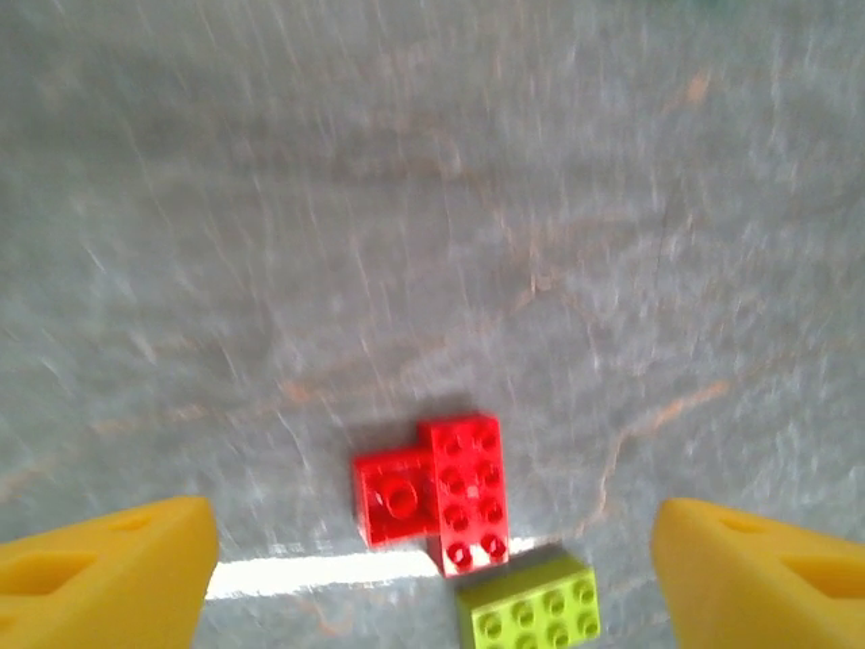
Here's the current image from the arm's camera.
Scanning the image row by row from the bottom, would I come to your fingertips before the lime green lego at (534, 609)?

No.

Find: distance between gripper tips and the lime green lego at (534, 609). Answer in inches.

7.0 in.

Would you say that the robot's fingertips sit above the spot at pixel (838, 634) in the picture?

Yes.

